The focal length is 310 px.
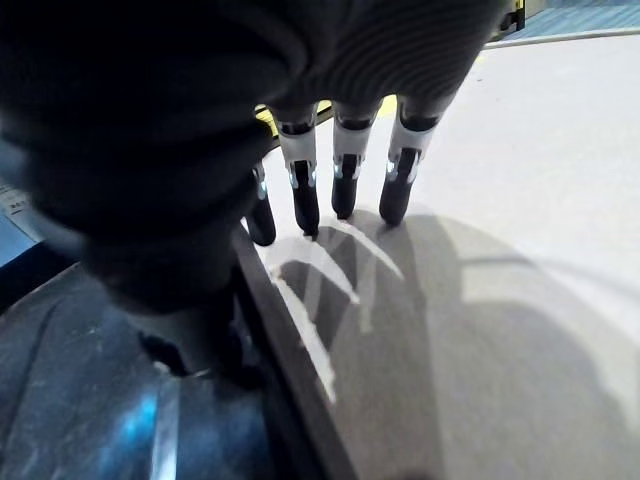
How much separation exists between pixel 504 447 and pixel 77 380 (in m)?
0.18

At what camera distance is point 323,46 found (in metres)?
0.07

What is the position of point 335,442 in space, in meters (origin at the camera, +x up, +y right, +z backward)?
(-0.055, 0.009, -0.091)

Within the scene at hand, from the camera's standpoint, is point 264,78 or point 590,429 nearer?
point 264,78

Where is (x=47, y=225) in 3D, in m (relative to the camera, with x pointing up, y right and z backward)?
(0.006, -0.052, -0.063)

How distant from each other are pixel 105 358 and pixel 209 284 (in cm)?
11.1

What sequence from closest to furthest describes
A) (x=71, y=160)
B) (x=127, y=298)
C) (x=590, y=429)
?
(x=71, y=160) → (x=127, y=298) → (x=590, y=429)

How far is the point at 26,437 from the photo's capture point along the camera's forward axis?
0.438 feet

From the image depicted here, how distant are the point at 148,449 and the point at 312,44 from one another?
156 millimetres

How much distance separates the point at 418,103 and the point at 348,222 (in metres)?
0.08

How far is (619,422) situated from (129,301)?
181mm

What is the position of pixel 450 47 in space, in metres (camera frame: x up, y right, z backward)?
(0.051, 0.036, -0.078)

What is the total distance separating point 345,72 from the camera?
83 millimetres

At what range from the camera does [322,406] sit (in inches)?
4.09

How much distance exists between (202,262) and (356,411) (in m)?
0.10

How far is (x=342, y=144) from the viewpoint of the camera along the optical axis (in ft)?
0.47

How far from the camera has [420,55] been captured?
79mm

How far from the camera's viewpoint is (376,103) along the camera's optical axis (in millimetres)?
109

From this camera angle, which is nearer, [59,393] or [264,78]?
[264,78]

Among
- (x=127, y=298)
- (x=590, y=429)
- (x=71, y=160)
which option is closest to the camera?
(x=71, y=160)

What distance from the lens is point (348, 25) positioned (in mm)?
69

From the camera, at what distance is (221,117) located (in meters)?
0.06
